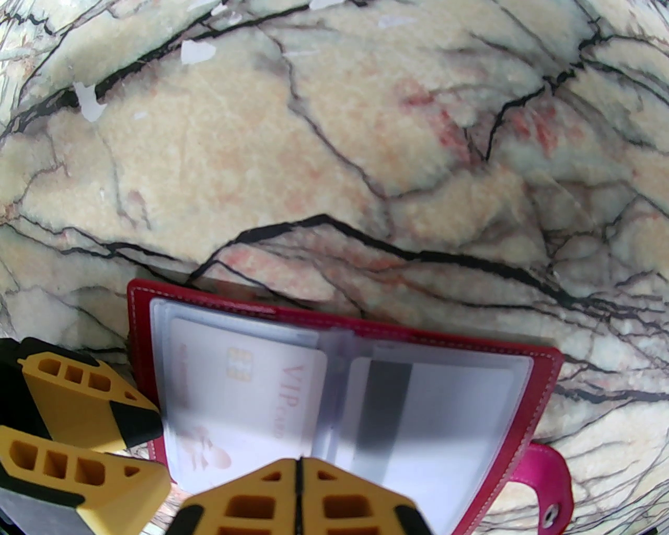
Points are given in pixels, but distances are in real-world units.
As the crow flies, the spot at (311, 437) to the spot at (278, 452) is 1.5 centimeters.
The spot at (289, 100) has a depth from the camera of 10.1 centimeters.
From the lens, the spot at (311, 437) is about 10.8 centimeters away.
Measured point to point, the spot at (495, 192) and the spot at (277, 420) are 10.1 centimeters apart.
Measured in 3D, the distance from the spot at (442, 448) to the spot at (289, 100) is 12.5 centimeters.
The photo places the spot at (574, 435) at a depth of 9.6 centimeters.
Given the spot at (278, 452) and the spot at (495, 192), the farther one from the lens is the spot at (278, 452).
